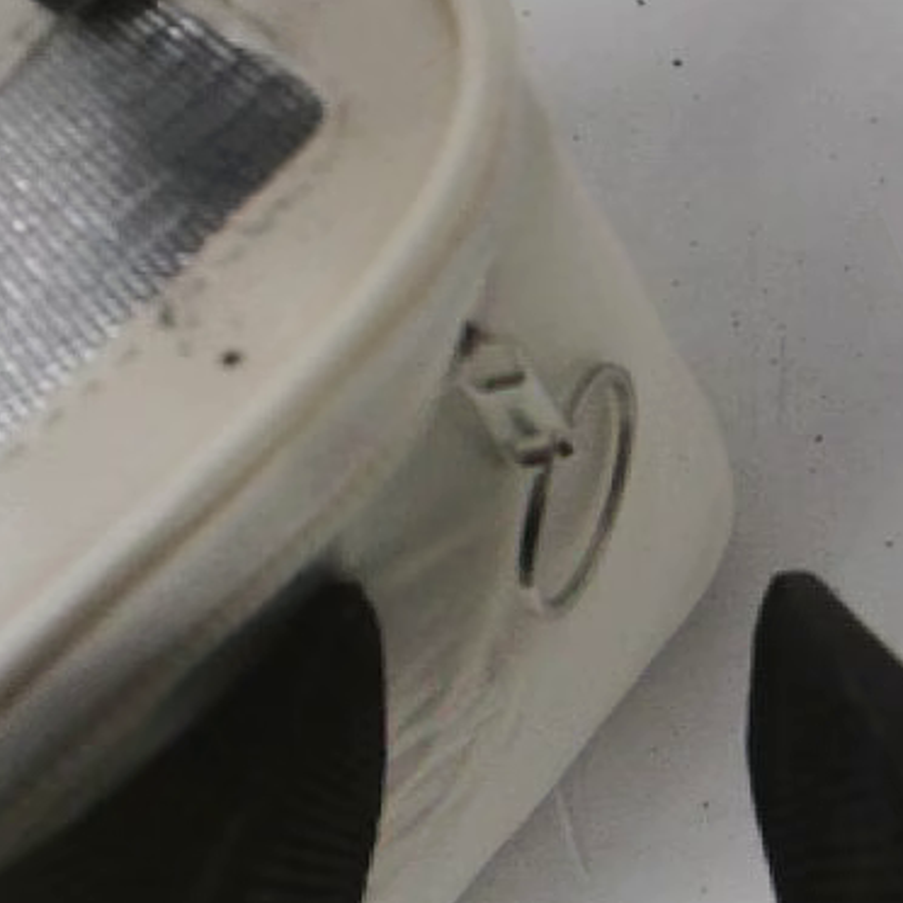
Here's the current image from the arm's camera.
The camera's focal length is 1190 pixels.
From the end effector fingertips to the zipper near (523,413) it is 3 centimeters.
